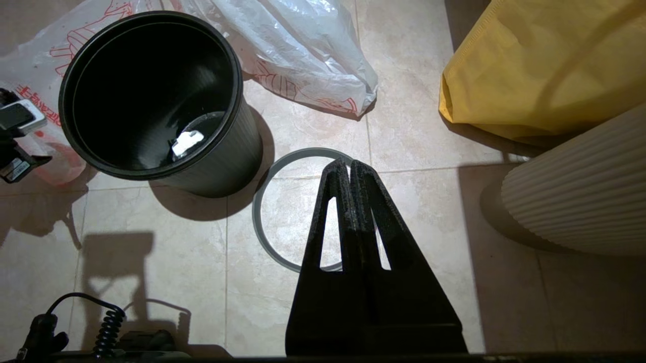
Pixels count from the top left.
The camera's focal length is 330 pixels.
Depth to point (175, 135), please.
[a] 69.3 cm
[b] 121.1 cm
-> a
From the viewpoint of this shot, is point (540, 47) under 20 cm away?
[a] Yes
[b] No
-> b
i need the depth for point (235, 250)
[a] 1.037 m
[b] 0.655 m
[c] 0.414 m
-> b
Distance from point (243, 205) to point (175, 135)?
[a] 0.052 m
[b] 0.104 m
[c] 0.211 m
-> c
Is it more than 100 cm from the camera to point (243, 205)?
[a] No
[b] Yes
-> a
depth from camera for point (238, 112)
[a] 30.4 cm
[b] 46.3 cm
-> b
